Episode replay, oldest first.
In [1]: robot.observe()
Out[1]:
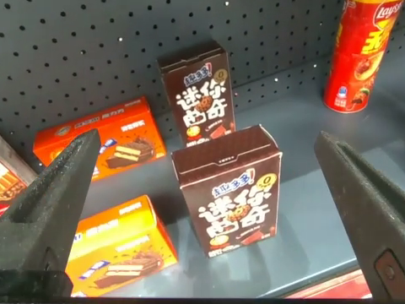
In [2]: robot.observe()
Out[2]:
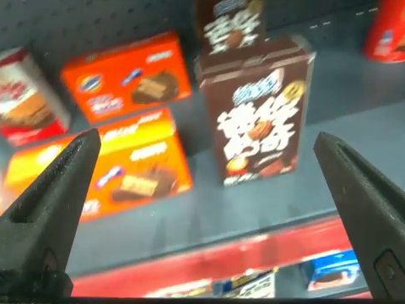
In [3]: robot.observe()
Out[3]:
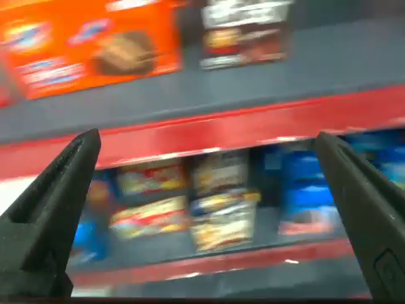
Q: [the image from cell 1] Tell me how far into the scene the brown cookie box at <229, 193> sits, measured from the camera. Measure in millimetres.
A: 252 mm.
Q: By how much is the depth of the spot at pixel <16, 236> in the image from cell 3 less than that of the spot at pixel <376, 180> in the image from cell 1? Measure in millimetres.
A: 22 mm.
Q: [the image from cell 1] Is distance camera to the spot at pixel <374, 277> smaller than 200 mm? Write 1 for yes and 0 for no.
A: 1
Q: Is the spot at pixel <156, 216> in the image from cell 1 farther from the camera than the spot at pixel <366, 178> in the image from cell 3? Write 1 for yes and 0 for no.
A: 1
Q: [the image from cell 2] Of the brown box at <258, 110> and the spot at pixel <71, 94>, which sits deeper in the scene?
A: The spot at pixel <71, 94>.
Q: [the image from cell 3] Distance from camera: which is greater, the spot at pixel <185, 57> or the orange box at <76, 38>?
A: The spot at pixel <185, 57>.
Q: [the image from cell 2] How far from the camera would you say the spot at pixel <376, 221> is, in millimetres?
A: 87 mm.
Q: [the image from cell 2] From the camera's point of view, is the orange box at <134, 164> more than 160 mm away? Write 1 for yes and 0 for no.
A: 1
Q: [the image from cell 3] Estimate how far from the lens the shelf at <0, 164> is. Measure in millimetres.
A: 296 mm.
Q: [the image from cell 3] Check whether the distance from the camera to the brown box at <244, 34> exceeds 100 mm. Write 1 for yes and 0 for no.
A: 1
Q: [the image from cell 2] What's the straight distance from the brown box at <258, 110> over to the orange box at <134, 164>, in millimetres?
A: 132 mm.
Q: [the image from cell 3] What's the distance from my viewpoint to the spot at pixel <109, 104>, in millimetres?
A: 299 mm.
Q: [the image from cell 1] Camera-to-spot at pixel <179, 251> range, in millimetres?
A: 346 mm.
